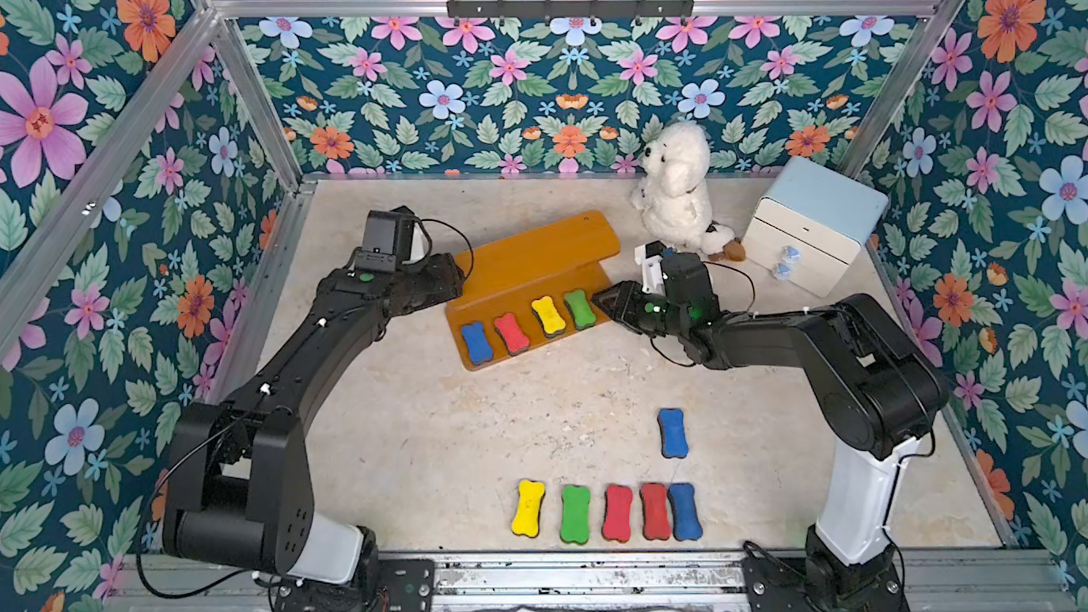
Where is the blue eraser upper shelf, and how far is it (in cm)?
(687, 523), 78.8 cm
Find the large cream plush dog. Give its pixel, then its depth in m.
(674, 191), 0.990 m
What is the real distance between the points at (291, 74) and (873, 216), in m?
1.052
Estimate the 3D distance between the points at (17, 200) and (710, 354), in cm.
82.9
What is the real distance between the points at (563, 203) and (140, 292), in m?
0.734
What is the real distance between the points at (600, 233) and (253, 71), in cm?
70.3
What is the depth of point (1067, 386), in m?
0.763
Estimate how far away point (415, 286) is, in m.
0.753
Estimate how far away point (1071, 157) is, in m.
0.745
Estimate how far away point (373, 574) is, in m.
0.688
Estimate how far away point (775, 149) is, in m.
1.219
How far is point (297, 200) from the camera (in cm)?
122.3
